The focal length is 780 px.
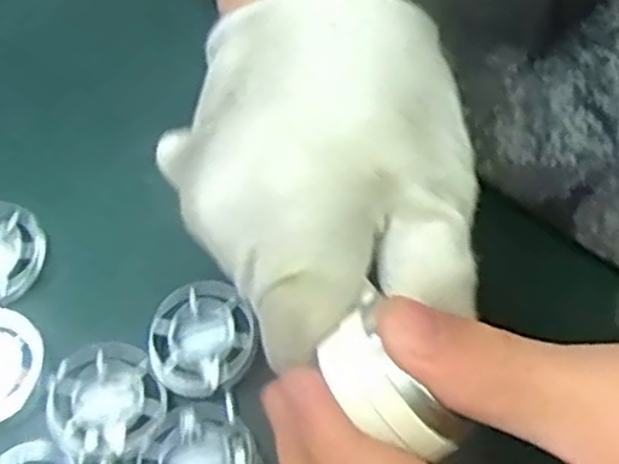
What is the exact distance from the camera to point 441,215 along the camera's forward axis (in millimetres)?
200

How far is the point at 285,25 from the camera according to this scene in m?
0.21

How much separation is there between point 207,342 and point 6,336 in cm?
7.4

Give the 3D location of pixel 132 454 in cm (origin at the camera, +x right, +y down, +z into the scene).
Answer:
(-5.8, 7.4, 25.7)

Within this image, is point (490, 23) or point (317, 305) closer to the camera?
point (317, 305)

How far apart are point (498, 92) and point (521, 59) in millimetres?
17

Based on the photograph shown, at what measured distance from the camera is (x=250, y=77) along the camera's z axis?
0.21 m

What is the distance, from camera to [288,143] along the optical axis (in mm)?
195

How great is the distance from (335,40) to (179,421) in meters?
0.14

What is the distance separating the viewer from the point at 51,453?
258 mm

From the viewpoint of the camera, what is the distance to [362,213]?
19.0 cm

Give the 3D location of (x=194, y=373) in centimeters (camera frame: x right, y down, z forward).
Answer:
(-4.1, 5.0, 27.5)

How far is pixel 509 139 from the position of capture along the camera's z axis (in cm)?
28.6

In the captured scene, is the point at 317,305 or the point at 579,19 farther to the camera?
the point at 579,19

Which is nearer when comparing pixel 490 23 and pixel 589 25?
pixel 589 25

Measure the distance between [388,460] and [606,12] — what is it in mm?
143

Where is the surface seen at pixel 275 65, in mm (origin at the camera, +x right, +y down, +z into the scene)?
(-9, -44, 207)

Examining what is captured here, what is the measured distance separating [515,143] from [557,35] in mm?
49

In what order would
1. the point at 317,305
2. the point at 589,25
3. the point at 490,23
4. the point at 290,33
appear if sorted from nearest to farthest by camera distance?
the point at 317,305, the point at 290,33, the point at 589,25, the point at 490,23

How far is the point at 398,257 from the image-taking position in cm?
19.8

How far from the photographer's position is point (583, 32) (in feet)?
0.78

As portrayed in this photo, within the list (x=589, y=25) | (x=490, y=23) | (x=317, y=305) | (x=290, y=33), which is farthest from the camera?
(x=490, y=23)
